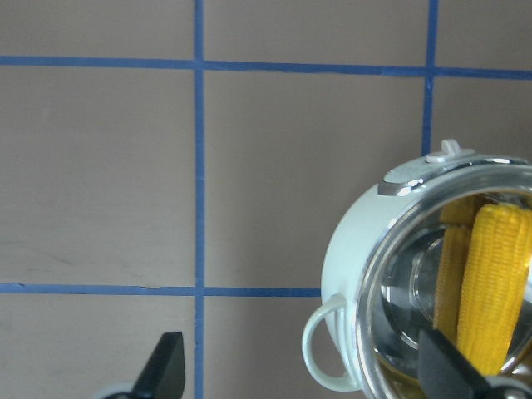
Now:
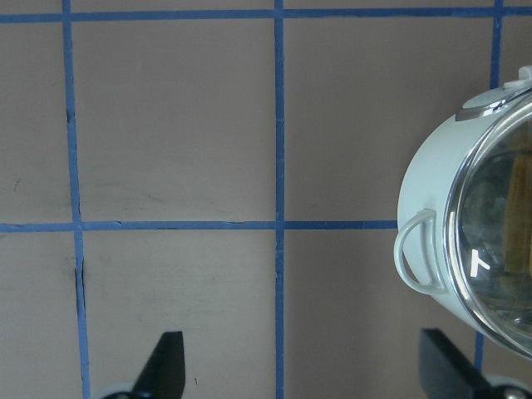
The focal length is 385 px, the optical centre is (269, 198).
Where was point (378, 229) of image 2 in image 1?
[305, 296]
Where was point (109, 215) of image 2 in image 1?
[10, 278]
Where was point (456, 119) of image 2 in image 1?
[378, 190]
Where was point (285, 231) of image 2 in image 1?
[205, 298]
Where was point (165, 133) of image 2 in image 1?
[75, 189]
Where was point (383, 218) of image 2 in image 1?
[311, 285]
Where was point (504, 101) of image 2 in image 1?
[421, 181]
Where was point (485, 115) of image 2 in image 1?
[402, 194]
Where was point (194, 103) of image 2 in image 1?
[107, 158]
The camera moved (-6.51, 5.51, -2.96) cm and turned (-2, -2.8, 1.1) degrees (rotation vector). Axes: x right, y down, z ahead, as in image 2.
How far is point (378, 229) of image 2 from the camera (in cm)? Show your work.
In image 1: (305, 296)
Lens distortion: small
Without the rotation = (305, 296) rotated by (2, 2.8, -1.1) degrees = (325, 281)
Disparity in x = 325 - 378 = -53 px
Pixels from centre = 325 - 269 = 56 px
Depth = (focal length * move right - pixels from centre * move ahead) / disparity = (385 * (-6.51) - 56 * (-2.96)) / (-53) = (-2506.35 - (-165.76)) / (-53) = -2340.59 / (-53) = 44.2 cm
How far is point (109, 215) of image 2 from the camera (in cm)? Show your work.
In image 1: (10, 278)
Lens distortion: small
Without the rotation = (10, 278) rotated by (2, 2.8, -1.1) degrees = (39, 266)
Disparity in x = 39 - 109 = -70 px
Pixels from centre = 39 - 269 = -230 px
Depth = (focal length * move right - pixels from centre * move ahead) / disparity = (385 * (-6.51) - (-230) * (-2.96)) / (-70) = (-2506.35 - 680.8) / (-70) = -3187.15 / (-70) = 45.5 cm
